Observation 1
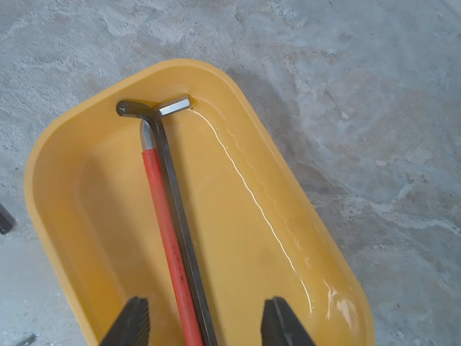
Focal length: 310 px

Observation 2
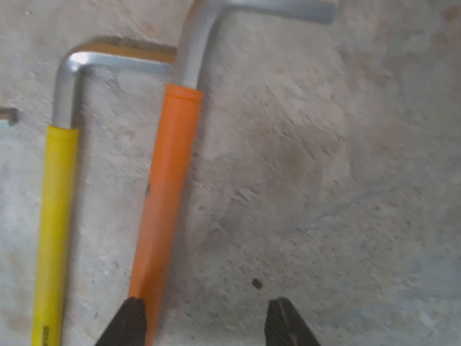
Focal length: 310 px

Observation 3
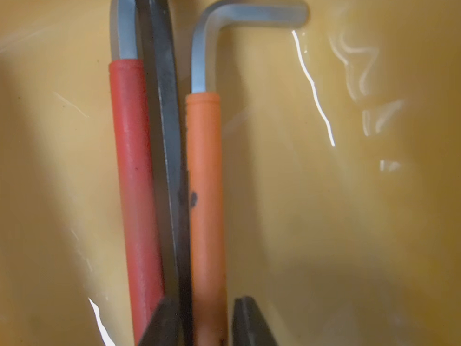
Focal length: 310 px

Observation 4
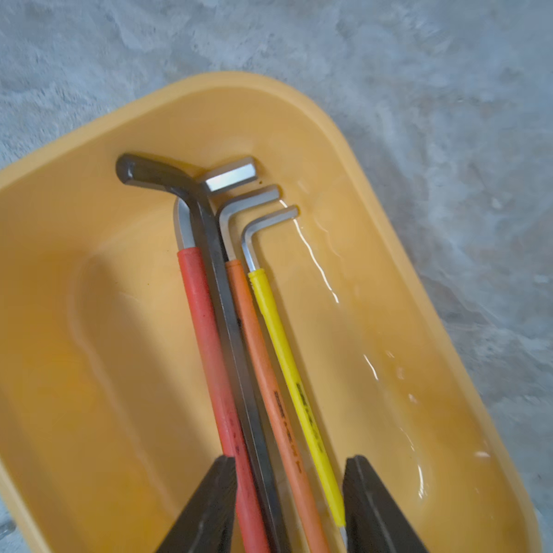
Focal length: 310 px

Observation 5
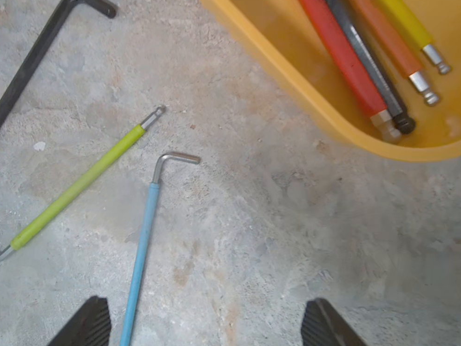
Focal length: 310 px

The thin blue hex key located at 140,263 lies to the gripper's left.
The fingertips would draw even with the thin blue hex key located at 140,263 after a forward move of 0.089 m.
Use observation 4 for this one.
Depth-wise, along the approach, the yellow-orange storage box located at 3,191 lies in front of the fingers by 0.050 m.
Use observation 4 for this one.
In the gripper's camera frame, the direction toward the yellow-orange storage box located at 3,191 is up.
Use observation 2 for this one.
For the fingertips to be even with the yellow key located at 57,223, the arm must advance 0.016 m.
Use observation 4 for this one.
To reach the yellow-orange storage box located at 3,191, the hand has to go left.
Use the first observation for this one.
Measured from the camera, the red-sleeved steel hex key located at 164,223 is 0.259 m away.
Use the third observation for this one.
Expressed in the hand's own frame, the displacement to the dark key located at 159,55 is 0.016 m left, 0.063 m up and 0.033 m forward.
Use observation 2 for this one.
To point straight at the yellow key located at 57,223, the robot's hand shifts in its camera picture up.
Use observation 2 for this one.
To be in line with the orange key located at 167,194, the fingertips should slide 0.013 m left.
